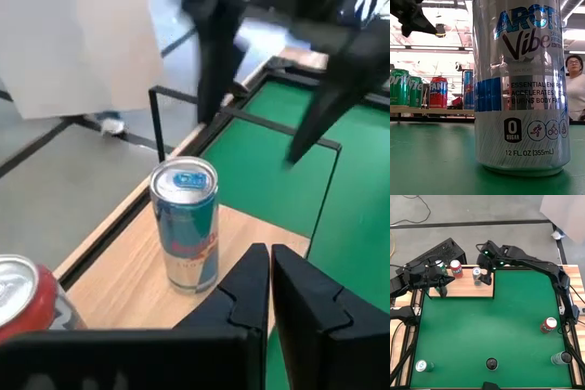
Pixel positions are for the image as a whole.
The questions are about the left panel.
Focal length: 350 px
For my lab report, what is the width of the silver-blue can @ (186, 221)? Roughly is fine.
Around 47 millimeters

